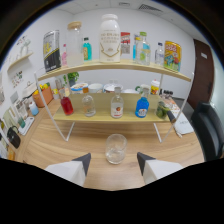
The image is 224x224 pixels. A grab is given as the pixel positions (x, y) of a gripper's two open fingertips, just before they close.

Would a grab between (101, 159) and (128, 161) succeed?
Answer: No

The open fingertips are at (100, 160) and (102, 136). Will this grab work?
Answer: No

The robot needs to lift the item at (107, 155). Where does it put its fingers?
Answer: [[103, 145], [129, 146]]

